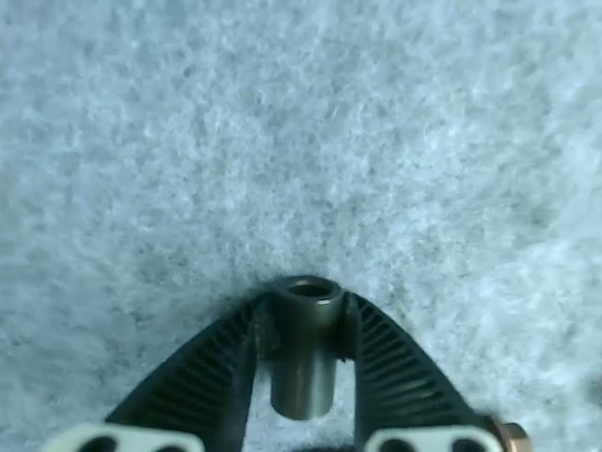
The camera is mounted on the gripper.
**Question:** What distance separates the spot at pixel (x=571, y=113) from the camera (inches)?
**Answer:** The spot at pixel (x=571, y=113) sits about 4.5 inches away.

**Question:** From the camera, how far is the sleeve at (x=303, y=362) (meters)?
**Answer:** The camera is 0.106 meters from the sleeve at (x=303, y=362).

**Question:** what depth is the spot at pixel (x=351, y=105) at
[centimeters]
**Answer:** 10.7 centimeters, roughly.

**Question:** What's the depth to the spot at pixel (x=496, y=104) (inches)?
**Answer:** 4.4 inches from the camera.

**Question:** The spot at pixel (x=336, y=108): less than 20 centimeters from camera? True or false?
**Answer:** True

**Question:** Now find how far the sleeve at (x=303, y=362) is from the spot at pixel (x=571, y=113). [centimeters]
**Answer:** They're about 9.7 centimeters apart.

